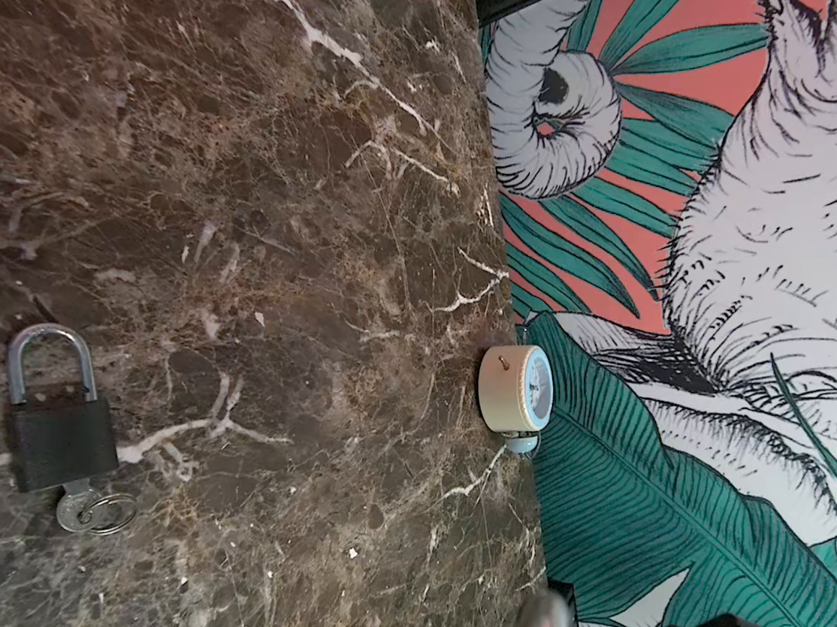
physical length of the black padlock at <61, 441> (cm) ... 6
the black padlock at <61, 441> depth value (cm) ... 19
